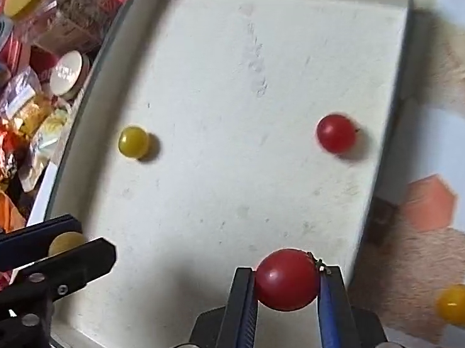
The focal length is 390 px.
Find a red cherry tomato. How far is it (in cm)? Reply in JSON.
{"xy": [287, 279], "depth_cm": 11.5}
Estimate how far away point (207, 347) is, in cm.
8.3
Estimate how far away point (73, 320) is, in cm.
25.2
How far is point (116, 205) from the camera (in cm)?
25.7
